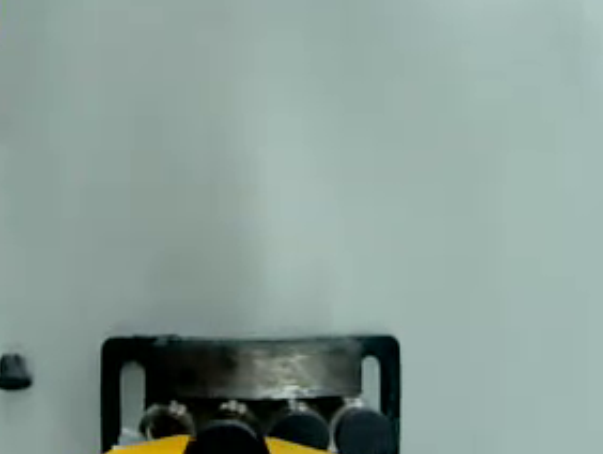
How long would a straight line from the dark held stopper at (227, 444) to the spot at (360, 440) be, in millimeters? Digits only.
46
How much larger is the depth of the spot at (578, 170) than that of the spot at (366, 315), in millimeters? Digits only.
45
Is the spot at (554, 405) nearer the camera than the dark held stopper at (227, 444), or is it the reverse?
dark held stopper at (227, 444)
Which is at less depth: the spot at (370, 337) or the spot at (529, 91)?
spot at (370, 337)
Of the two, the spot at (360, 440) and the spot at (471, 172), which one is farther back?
spot at (471, 172)
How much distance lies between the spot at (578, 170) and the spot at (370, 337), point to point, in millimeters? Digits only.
184
